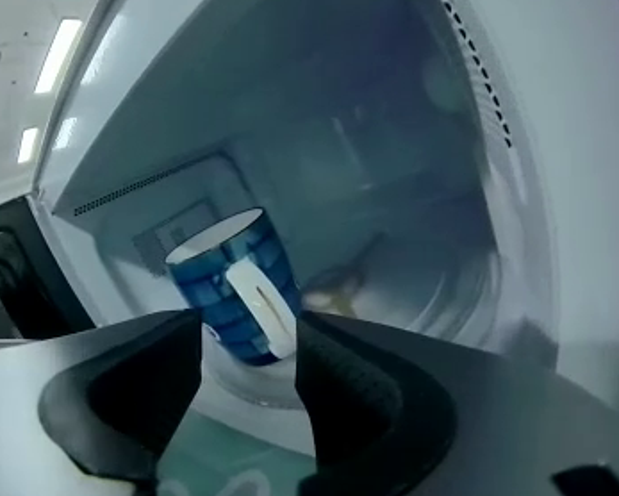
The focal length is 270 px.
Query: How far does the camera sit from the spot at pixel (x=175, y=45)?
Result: The depth of the spot at pixel (x=175, y=45) is 55 millimetres.
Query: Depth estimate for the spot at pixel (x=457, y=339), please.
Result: The spot at pixel (x=457, y=339) lies at roughly 148 millimetres from the camera.
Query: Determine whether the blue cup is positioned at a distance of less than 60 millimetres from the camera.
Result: nope
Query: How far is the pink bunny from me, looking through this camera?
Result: There isn't a pink bunny in this view.
